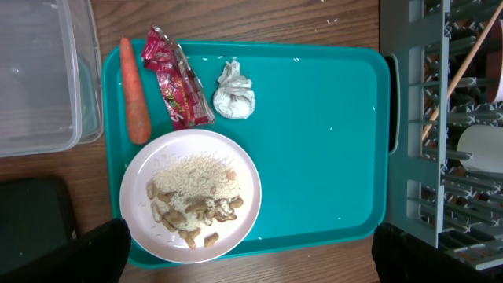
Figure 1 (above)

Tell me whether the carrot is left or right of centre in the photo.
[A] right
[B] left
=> B
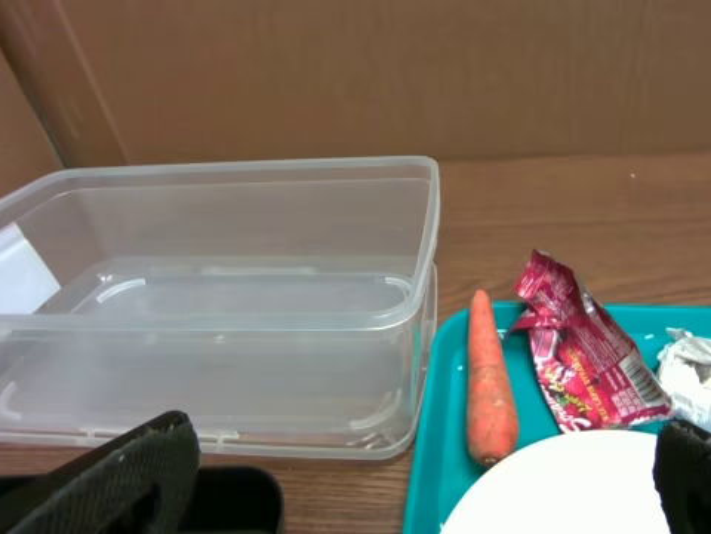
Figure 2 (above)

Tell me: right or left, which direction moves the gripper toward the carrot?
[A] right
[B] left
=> A
